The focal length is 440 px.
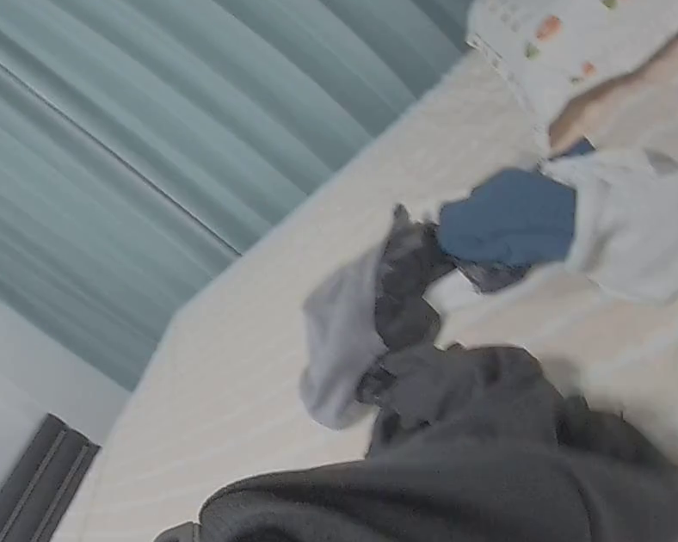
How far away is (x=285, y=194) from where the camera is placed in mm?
1793

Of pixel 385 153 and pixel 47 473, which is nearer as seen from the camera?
pixel 385 153

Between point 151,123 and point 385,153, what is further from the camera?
point 151,123

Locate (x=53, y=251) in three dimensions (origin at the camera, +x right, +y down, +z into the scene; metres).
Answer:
(-1.539, -0.124, 2.094)

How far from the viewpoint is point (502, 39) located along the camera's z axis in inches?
31.61

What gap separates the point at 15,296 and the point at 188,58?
2.057m

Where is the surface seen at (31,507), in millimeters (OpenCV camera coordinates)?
(-1729, 1421, 1973)

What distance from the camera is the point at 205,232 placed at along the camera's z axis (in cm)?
192.5

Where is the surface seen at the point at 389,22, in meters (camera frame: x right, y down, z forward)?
(0.198, -0.797, 1.390)

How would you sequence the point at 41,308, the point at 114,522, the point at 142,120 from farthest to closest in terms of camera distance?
the point at 41,308 > the point at 142,120 > the point at 114,522

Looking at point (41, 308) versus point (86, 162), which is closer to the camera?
point (86, 162)

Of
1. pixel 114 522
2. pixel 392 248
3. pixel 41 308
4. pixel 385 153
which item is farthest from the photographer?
pixel 41 308

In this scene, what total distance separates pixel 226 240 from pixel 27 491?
1966 millimetres

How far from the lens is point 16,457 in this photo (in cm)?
225.7

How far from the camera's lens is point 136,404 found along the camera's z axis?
1.377m

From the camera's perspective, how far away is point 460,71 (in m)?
1.123

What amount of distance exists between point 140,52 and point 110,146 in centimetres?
45.1

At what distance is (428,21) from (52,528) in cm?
309.3

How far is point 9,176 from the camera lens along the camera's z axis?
5.936ft

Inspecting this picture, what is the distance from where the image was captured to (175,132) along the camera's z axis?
1653 millimetres

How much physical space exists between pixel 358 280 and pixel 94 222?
1.848 meters

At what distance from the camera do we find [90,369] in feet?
8.905

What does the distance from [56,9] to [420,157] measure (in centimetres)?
148.1
